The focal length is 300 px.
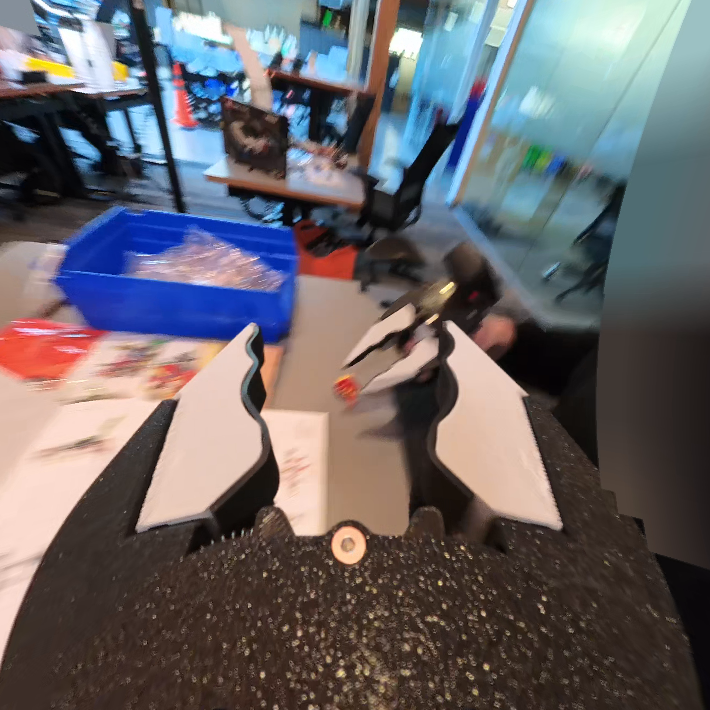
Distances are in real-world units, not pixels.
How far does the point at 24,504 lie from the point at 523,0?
4.72 m

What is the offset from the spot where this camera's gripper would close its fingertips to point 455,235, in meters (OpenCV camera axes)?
(1.123, -1.322, 3.179)

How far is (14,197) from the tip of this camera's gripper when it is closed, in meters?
3.34

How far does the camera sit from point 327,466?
13.37 inches

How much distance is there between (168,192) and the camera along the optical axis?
8.989 ft

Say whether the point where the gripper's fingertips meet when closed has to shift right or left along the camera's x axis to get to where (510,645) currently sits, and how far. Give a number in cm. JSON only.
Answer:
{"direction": "right", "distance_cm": 2.1}

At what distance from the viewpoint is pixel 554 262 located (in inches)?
123.07

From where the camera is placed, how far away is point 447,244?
3094 millimetres

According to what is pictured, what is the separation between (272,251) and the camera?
21.98 inches

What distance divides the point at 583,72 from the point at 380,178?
2.28 m

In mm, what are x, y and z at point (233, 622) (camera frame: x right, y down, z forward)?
(-18, 38, 43)

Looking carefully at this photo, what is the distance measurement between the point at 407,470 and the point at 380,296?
37.4 centimetres

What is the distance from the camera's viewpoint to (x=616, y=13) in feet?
7.34

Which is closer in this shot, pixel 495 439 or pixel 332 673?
pixel 332 673

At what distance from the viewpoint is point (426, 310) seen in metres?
0.34

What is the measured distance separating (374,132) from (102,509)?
4097mm

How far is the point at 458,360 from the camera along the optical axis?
0.344 feet

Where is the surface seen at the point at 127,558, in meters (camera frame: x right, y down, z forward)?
(-0.041, 0.036, 0.053)

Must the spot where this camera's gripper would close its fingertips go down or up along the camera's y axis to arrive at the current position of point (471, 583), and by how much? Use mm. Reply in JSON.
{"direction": "down", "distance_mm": 51}

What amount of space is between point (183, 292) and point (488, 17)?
17.405ft

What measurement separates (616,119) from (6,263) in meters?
3.54

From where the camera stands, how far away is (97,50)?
2.10 meters

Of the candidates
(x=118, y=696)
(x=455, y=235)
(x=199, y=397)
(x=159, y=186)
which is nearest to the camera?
(x=118, y=696)

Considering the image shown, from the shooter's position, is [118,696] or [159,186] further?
[159,186]

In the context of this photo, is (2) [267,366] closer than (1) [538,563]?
No

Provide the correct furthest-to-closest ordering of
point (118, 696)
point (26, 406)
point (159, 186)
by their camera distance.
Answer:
point (159, 186)
point (26, 406)
point (118, 696)

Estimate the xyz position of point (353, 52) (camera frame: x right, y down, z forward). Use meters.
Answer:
(-0.026, -4.705, 4.636)
